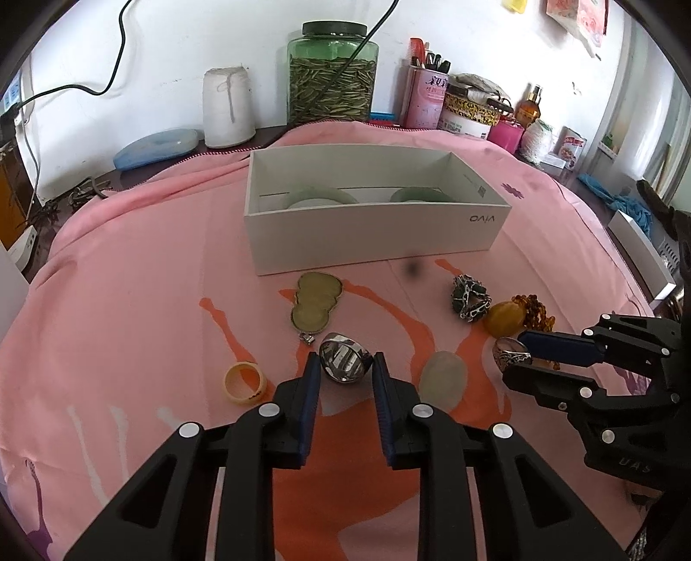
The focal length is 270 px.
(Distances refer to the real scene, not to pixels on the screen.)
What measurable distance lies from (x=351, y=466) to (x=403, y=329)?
0.079 metres

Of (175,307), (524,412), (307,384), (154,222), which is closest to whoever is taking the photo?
(307,384)

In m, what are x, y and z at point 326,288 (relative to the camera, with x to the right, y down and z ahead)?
(-0.012, -0.003, 0.158)

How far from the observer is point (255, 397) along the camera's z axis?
0.112 m

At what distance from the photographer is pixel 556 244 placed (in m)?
0.223

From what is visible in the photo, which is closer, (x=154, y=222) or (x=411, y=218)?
(x=411, y=218)

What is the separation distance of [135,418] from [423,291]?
18.8cm

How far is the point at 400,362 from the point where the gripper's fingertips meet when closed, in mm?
29

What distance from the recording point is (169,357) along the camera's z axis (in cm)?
12.0

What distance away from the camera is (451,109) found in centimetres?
33.0

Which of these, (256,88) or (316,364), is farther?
(256,88)

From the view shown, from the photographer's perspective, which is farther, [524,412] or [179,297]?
[179,297]

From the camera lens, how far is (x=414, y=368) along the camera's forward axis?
0.133 m

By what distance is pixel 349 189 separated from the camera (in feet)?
0.743

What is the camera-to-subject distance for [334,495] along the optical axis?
9.1 cm

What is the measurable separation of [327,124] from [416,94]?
172 millimetres

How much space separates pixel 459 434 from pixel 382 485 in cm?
5.6

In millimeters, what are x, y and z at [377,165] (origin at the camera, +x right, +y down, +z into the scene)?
(27, -114, 214)

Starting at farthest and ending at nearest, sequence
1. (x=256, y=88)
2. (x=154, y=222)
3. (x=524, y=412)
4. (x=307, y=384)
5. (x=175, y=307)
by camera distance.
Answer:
(x=256, y=88) > (x=154, y=222) > (x=175, y=307) > (x=524, y=412) > (x=307, y=384)

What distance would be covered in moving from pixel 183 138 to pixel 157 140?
0.054 m

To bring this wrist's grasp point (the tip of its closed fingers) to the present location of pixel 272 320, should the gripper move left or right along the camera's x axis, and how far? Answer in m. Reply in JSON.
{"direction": "left", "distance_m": 0.041}

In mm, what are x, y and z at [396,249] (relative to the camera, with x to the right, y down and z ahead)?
(33, -30, 171)

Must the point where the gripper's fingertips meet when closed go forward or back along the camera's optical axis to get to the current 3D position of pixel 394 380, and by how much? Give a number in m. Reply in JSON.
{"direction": "back", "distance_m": 0.034}

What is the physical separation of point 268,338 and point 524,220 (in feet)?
0.923

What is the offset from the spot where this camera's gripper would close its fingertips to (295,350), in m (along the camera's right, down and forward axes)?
(-0.026, -0.006, 0.003)

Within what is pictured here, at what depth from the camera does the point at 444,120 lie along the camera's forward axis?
35.8 cm

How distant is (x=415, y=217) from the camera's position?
0.499ft
